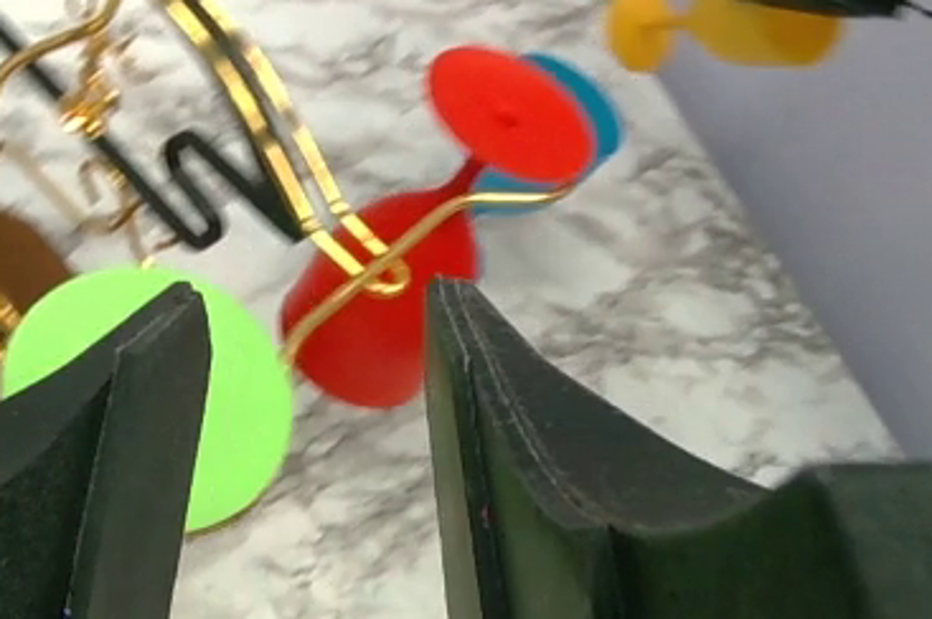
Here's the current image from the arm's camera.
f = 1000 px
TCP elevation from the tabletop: 388 mm
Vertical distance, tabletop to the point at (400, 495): 0 mm
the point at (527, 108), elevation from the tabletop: 271 mm
